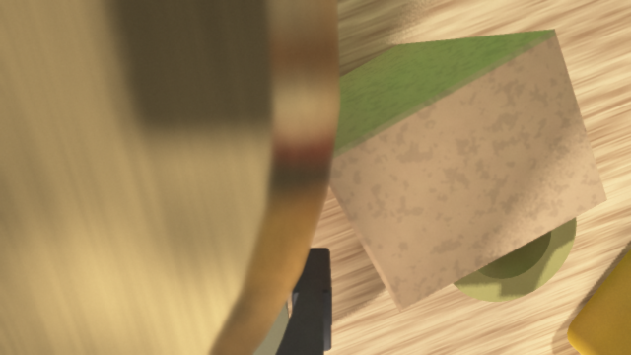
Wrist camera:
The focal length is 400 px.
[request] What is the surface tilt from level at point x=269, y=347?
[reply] 0 degrees.
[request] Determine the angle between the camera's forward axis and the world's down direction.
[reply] 18 degrees.
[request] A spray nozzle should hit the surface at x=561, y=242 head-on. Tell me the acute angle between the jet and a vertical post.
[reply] 0 degrees.
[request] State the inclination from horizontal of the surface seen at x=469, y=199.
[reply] 0 degrees.
